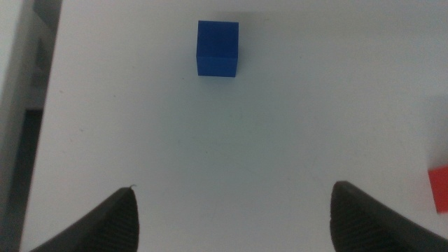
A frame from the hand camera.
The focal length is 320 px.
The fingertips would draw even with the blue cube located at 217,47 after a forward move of 0.281 m.
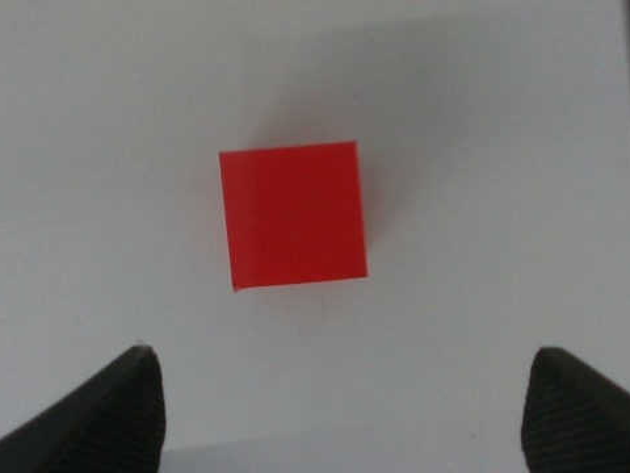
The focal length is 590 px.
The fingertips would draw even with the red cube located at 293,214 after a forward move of 0.101 m.
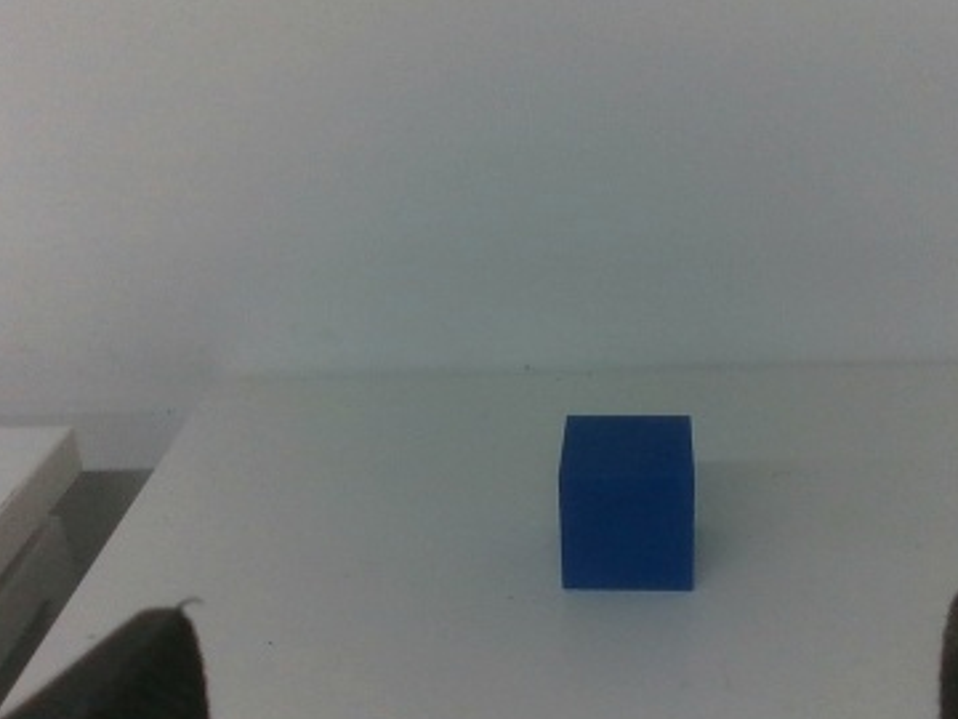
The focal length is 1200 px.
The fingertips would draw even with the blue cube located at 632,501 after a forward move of 0.291 m.
